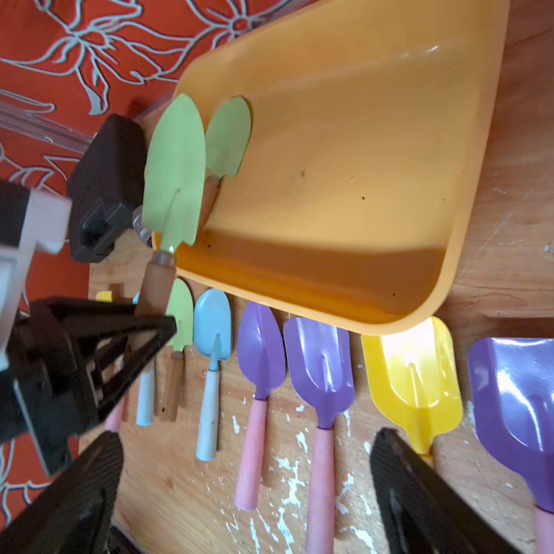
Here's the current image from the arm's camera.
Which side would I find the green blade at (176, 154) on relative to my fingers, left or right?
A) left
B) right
A) left
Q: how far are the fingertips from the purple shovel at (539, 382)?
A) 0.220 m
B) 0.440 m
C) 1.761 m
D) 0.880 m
A) 0.220 m
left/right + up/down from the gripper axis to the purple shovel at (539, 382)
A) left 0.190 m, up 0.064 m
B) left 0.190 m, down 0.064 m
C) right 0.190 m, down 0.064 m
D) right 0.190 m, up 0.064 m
C) right 0.190 m, down 0.064 m
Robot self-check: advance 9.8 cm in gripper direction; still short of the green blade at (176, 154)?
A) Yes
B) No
A) Yes
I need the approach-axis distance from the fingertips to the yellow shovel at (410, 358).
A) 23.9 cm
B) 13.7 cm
B) 13.7 cm
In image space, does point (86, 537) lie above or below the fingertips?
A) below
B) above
A) below
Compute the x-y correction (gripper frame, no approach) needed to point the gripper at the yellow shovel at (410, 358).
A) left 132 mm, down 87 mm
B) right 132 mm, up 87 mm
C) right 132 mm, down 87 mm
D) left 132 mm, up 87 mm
C) right 132 mm, down 87 mm
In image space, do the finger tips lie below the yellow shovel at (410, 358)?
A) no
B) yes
B) yes
